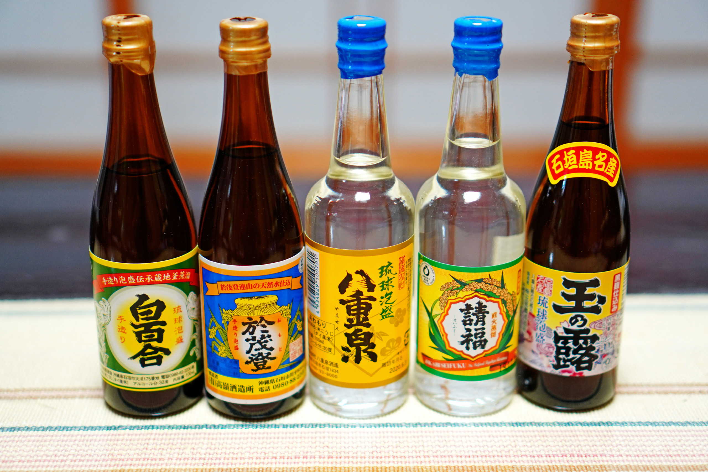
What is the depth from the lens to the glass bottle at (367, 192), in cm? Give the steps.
Edge pixels: (360, 15), (360, 417)
True span across the view ≈ 16.9 cm
Span in pixels = 417 - 15 = 402 px
Focal length ≈ 1020 px
Depth = focal length · true span / span in pixels = 1020 · 16.9 / 402 = 42.9 cm
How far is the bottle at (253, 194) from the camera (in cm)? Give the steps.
Edge pixels: (246, 17), (256, 419)
True span across the view ≈ 16.8 cm
Span in pixels = √((256 - 246)² + (419 - 17)²) = 402 px
Depth = focal length · true span / span in pixels = 1020 · 16.8 / 402 = 42.6 cm
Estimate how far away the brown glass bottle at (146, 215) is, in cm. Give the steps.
Edge pixels: (131, 15), (151, 417)
True span across the view ≈ 16.9 cm
Span in pixels = √((151 - 131)² + (417 - 15)²) = 402 px
Depth = focal length · true span / span in pixels = 1020 · 16.9 / 402 = 42.9 cm
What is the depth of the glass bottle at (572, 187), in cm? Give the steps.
Edge pixels: (594, 12), (564, 409)
True span across the view ≈ 16.9 cm
Span in pixels = √((594 - 564)² + (409 - 12)²) = 398 px
Depth = focal length · true span / span in pixels = 1020 · 16.9 / 398 = 43.3 cm
